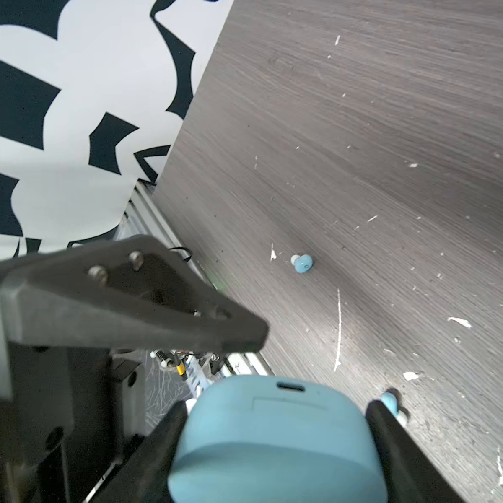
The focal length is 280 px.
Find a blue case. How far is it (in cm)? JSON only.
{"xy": [272, 449], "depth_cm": 7.6}
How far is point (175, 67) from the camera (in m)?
0.501
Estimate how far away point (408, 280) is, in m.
0.257
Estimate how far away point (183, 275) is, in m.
0.126
